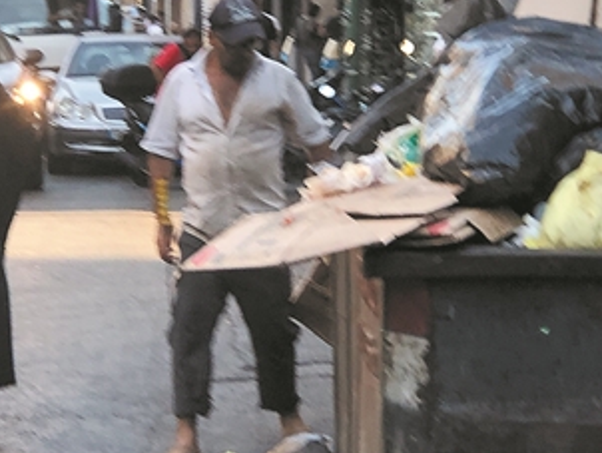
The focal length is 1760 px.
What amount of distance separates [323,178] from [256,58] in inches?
116

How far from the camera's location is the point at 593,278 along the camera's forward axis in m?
2.95

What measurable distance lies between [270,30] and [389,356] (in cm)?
386

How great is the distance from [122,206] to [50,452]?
9.30 meters

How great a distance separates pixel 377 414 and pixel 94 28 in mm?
21211

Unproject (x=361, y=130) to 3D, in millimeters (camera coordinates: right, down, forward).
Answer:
(160, -252, 4650)

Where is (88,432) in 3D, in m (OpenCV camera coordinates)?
(-0.90, 0.87, 7.43)

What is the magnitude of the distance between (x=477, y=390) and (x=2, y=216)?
15.1 feet

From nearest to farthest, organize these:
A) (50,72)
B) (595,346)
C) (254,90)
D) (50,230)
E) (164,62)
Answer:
(595,346), (254,90), (50,230), (164,62), (50,72)

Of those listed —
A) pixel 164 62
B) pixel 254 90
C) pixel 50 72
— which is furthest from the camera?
pixel 50 72

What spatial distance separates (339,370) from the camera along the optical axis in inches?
145

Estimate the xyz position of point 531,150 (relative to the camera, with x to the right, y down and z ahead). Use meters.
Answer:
(0.41, -0.14, 3.20)

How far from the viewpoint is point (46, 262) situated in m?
12.5

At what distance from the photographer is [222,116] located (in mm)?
6643

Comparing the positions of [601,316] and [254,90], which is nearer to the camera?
[601,316]

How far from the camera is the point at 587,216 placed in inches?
118

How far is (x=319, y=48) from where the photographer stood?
2341 centimetres

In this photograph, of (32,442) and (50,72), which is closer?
(32,442)

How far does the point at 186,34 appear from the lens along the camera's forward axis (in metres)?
18.4

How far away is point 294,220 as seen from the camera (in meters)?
3.32

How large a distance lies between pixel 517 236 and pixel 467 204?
13 centimetres

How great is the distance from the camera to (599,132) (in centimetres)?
327

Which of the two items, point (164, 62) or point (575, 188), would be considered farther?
point (164, 62)
